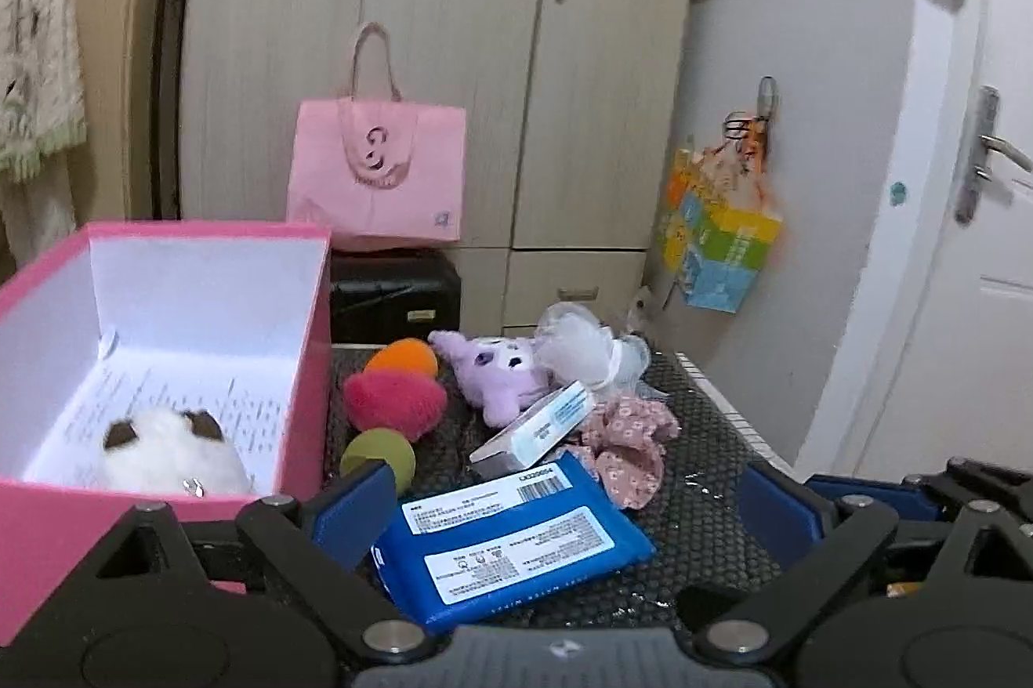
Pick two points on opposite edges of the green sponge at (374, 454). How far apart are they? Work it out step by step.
Real span ~ 3.9 cm
Opposite edges: (348, 444), (415, 470)
Span in pixels = sqrt((415 - 348)**2 + (470 - 444)**2) = 72 px
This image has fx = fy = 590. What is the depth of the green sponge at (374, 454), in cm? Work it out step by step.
Depth = focal length * real span / span in pixels = 590 * 3.9 / 72 = 32.0 cm
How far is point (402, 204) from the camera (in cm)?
98.3
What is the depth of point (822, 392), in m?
0.834
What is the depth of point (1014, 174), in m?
0.734
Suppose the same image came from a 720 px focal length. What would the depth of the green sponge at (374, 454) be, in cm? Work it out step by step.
Depth = focal length * real span / span in pixels = 720 * 3.9 / 72 = 39.0 cm
